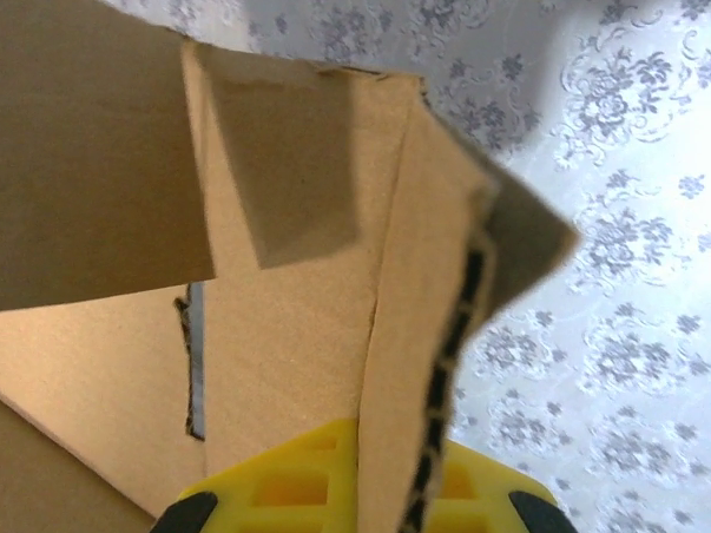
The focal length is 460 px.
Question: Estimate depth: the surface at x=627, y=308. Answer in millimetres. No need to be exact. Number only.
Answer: 291

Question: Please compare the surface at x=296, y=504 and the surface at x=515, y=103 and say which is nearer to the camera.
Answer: surface at x=296, y=504

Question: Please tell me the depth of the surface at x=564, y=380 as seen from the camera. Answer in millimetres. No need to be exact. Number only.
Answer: 349

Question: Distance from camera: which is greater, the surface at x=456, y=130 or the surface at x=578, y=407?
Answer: surface at x=578, y=407

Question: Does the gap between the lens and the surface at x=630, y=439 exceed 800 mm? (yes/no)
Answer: No.

